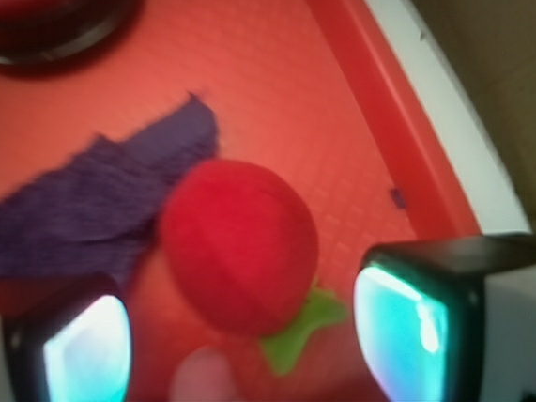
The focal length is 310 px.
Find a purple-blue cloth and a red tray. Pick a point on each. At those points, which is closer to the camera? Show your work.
Purple-blue cloth: at (84, 218), depth: about 9.4 cm
Red tray: at (271, 35), depth: about 14.2 cm
Compare the depths: 9.4 < 14.2
Answer: purple-blue cloth
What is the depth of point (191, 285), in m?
0.081
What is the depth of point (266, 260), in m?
0.077
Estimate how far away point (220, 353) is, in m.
0.107
